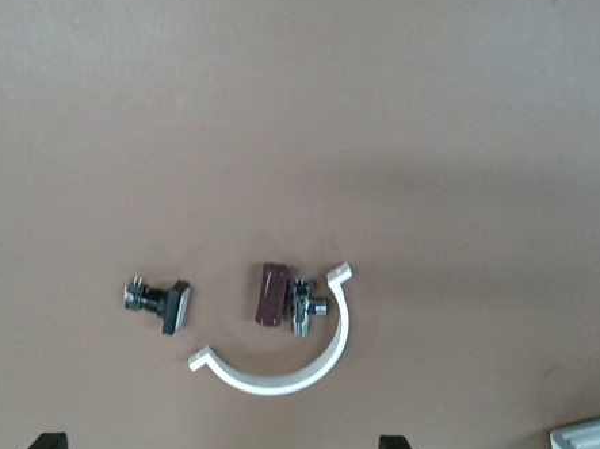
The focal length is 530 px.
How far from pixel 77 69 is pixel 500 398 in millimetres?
570

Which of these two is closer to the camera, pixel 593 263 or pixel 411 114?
pixel 411 114

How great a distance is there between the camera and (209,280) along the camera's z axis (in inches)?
21.37

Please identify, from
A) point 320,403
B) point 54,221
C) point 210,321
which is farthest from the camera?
point 320,403

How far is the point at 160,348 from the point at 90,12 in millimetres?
339

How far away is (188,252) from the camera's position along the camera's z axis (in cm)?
53.4

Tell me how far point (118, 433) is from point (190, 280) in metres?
0.21

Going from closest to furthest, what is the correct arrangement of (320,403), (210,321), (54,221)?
(54,221), (210,321), (320,403)

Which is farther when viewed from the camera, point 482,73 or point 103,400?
point 103,400

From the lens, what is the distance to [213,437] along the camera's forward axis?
1.930 feet

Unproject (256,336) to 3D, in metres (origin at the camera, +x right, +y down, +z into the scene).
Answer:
(-0.047, 0.122, 0.562)

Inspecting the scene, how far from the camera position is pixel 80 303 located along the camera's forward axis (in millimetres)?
536

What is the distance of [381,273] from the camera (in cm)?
55.7

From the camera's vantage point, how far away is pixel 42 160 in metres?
0.50

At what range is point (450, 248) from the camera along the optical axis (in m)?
0.56

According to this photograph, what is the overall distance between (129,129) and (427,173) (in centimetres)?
29.4

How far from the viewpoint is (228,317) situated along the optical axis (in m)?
0.55

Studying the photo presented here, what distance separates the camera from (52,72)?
48.1 cm

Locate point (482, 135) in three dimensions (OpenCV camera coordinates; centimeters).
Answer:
(17.6, -8.5, 53.2)

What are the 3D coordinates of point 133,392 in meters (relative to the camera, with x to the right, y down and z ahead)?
(-0.188, 0.190, 0.566)

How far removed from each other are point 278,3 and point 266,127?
4.31 inches

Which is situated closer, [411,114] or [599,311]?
[411,114]

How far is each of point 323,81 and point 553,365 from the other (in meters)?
0.41
